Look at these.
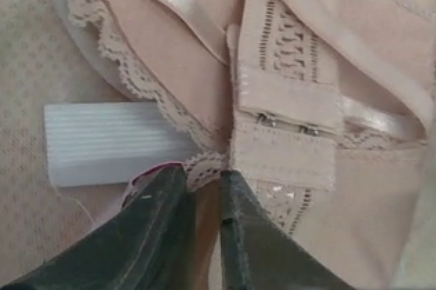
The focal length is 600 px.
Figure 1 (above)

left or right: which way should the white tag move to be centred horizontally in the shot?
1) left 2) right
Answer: 2
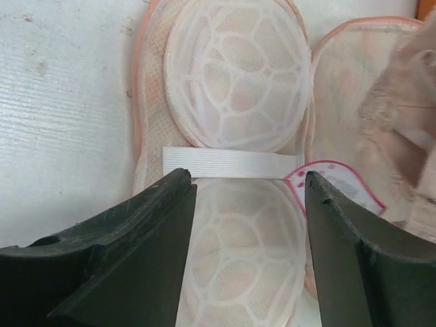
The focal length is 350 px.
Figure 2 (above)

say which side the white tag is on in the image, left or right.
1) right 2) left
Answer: 1
